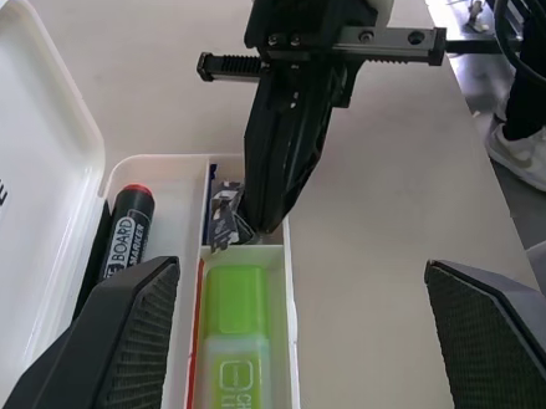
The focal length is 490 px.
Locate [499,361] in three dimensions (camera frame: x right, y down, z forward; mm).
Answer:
(34, 24, 73)

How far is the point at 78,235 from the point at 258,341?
92 mm

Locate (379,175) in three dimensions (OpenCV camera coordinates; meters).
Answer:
(0.061, -0.016, 0.284)

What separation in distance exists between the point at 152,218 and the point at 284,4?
0.377 feet

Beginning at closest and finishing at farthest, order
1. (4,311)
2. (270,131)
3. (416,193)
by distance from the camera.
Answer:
(4,311)
(270,131)
(416,193)

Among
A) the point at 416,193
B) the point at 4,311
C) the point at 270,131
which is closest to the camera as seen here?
the point at 4,311

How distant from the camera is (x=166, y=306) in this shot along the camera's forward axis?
94 mm

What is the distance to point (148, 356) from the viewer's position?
0.08 metres

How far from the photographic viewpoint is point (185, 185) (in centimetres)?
25.9

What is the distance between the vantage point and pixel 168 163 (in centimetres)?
25.3

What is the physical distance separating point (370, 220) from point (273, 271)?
0.246ft

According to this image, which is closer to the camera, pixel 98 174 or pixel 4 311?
pixel 4 311

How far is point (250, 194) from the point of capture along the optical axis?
20.1 cm

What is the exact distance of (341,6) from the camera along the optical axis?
197 millimetres

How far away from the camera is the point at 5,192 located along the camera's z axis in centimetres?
16.9

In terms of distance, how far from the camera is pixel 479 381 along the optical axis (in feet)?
0.26

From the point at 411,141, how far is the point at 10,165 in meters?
0.22

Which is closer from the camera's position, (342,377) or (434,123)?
(342,377)

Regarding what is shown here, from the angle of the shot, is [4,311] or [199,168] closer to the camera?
[4,311]

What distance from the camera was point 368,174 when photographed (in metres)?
0.28

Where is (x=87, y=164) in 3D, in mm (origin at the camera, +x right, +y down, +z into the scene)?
(-89, -19, 236)

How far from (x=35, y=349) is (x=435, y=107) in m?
0.28

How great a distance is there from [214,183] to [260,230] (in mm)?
56
